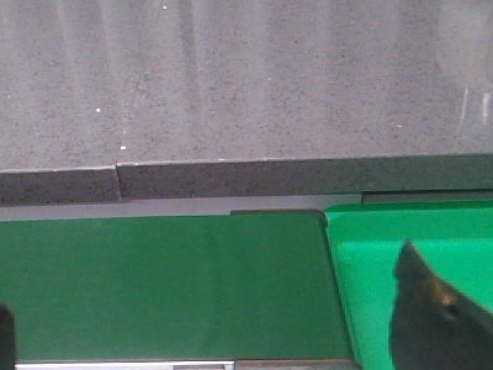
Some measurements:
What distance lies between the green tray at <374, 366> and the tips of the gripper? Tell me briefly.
Right now, the green tray at <374, 366> is 397 mm from the gripper tips.
